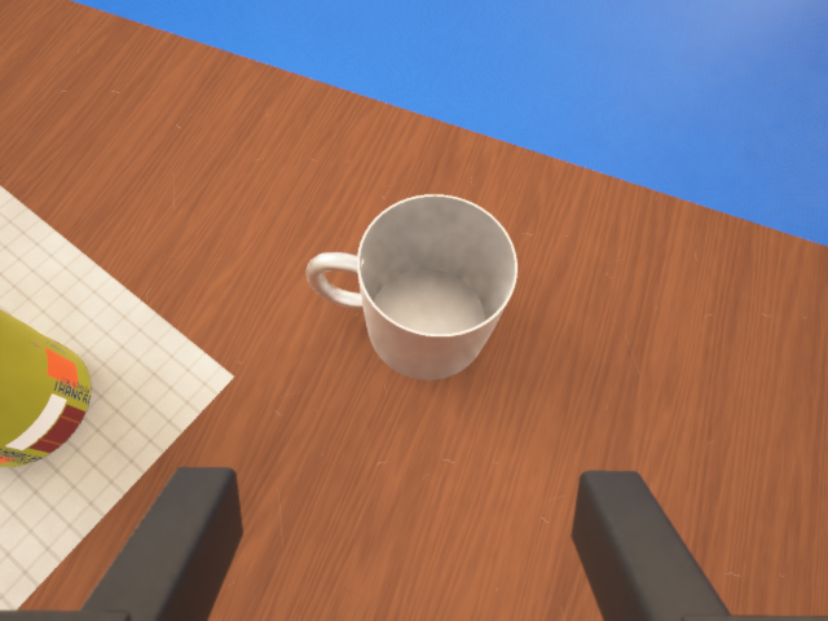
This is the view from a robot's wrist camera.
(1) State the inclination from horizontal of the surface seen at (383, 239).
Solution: 90 deg
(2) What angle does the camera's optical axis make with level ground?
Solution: 67 deg
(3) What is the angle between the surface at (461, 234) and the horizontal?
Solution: 89 deg
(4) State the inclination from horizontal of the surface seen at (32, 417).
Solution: 90 deg
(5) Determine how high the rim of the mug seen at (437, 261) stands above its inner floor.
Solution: 81 mm
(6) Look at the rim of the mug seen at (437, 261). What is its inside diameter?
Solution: 79 mm
